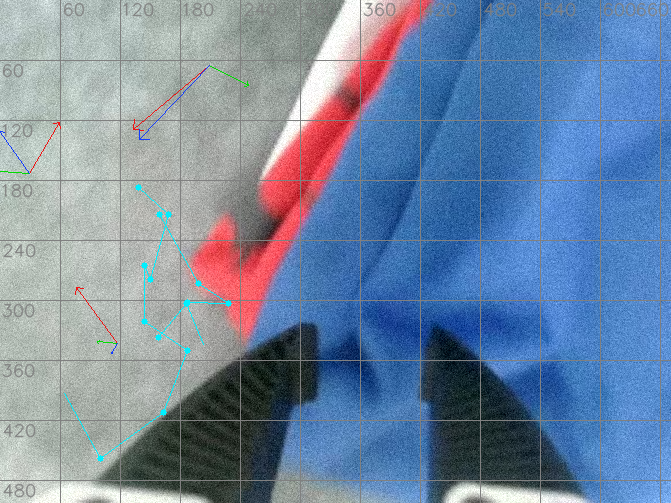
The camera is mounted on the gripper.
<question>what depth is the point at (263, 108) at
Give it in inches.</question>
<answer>I'd say 6.4 inches.</answer>
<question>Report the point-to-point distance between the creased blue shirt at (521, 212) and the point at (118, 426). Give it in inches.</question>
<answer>That's roughly 6.7 inches.</answer>
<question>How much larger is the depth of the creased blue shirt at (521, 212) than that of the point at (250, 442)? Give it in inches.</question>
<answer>1.3 inches, approximately.</answer>
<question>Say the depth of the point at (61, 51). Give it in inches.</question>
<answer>6.3 inches or so.</answer>
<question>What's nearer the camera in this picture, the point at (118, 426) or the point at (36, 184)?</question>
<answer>The point at (36, 184) is closest.</answer>
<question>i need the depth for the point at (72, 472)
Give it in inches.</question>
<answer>The point at (72, 472) sits about 8.2 inches away.</answer>
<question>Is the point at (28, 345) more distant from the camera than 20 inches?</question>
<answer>No.</answer>
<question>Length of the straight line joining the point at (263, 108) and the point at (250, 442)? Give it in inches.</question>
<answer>About 4.3 inches.</answer>
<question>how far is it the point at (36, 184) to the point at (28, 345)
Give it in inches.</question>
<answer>approx 2.4 inches</answer>
